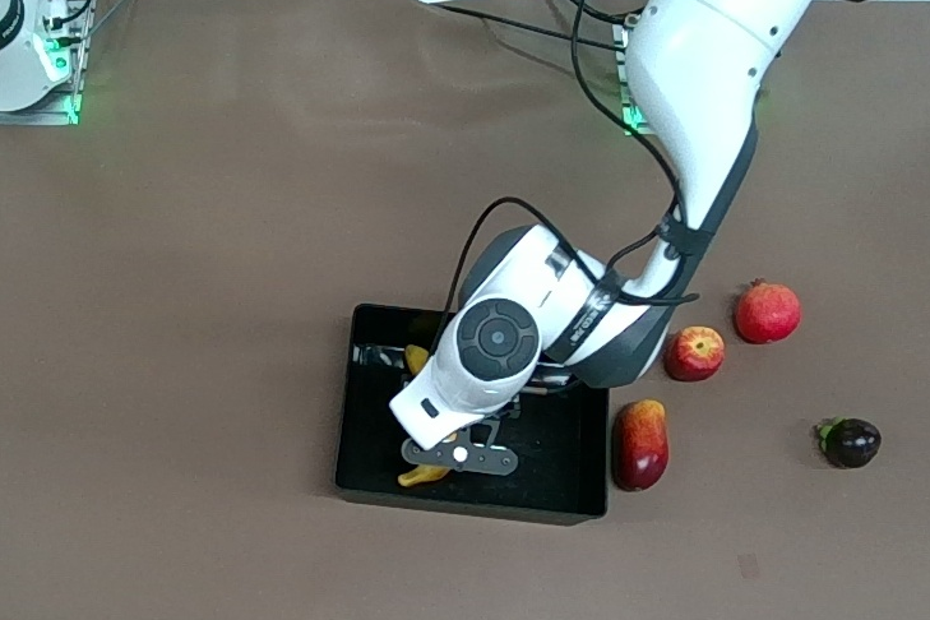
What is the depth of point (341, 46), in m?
1.294
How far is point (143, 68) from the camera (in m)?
1.291
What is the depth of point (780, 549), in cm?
105.3
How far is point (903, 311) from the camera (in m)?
1.158
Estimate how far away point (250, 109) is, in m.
1.258
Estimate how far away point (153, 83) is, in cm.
128.4
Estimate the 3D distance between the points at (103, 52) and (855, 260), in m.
1.163
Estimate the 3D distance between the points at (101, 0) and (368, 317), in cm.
72.2
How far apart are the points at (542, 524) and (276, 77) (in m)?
0.774
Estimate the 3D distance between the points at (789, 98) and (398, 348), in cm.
72.5
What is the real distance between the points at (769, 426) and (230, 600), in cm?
74.1
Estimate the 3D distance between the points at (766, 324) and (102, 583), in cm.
91.9
